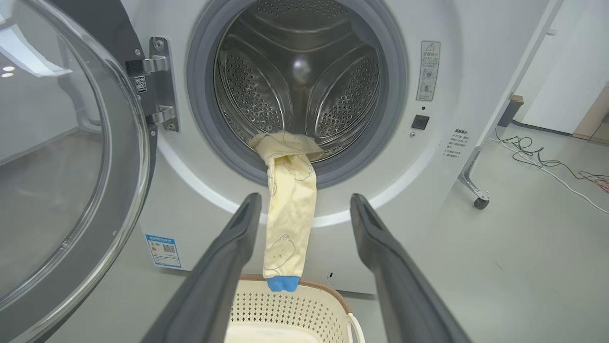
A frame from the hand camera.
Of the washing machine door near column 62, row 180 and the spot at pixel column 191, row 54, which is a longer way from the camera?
the spot at pixel column 191, row 54
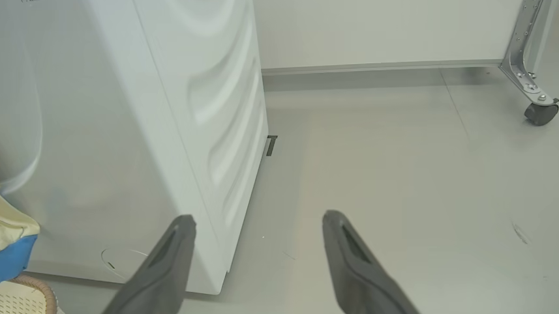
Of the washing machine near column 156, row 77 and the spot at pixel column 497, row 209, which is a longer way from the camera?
the spot at pixel column 497, row 209
